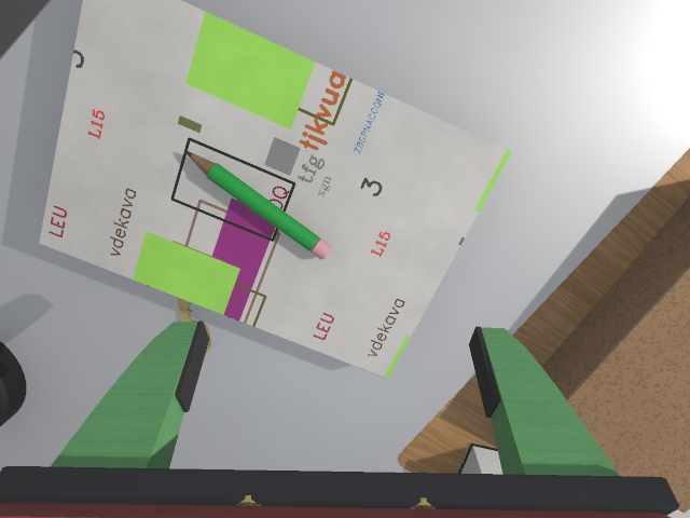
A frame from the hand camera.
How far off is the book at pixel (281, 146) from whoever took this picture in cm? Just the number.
22.3
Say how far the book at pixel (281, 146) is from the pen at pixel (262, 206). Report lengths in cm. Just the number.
3.4
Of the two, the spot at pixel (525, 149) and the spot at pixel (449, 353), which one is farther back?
spot at pixel (449, 353)
